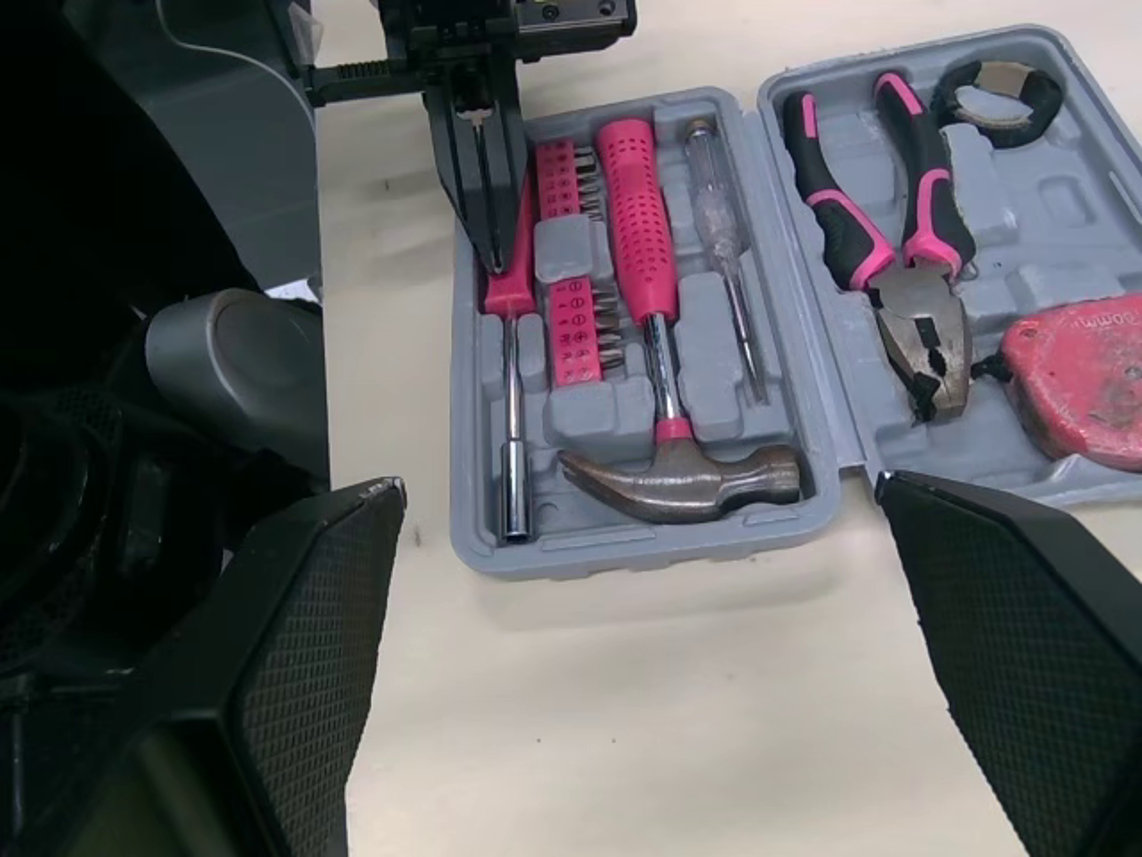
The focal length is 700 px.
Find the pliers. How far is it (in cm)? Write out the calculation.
Position in the image: (921, 320)
Opposite edges: (829, 269), (966, 227)
Apparent span = sqrt((966 - 829)^2 + (269 - 227)^2) = 143 px
Physical span: about 4.8 cm
Depth = focal length * physical span / apparent span = 700 * 4.8 / 143 = 23.5 cm
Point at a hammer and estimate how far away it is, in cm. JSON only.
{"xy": [687, 486], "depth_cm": 22.6}
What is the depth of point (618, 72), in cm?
34.9
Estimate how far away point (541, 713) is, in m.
0.213
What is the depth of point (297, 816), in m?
0.064
